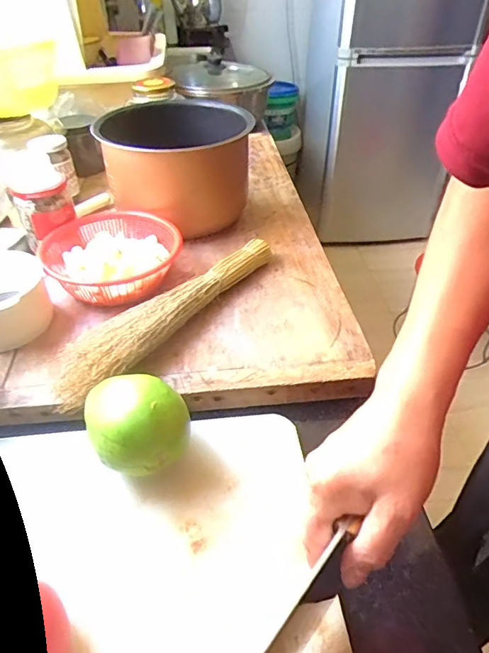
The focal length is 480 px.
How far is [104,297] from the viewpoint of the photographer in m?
0.574

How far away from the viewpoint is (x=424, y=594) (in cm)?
37.9

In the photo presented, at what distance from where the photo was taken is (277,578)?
36.9 centimetres

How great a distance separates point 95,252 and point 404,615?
53.2cm

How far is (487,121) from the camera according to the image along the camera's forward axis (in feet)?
0.764

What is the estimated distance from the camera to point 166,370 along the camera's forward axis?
0.520 meters

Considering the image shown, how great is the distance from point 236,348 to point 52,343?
220 mm

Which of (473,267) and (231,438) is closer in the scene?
(473,267)

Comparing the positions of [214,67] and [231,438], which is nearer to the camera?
[231,438]

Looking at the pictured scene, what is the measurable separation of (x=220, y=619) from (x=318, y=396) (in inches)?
9.32

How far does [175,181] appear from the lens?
2.134 ft

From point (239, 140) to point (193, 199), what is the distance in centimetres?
10.2

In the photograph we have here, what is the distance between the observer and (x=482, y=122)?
0.774 ft

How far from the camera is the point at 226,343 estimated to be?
0.549 metres

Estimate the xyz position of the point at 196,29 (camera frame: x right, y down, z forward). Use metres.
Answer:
(-0.214, -1.324, 2.127)

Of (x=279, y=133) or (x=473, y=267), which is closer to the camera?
(x=473, y=267)

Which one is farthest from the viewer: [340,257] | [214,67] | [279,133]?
[279,133]

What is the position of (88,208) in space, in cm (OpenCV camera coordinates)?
(-26.2, -19.8, 79.9)

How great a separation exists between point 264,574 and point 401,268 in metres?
1.949

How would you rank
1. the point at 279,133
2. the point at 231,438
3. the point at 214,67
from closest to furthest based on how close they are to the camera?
the point at 231,438 → the point at 214,67 → the point at 279,133

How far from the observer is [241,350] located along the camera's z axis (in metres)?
0.537

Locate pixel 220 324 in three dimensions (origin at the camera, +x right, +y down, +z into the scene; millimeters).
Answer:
(-30, -3, 576)

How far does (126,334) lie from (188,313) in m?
0.081
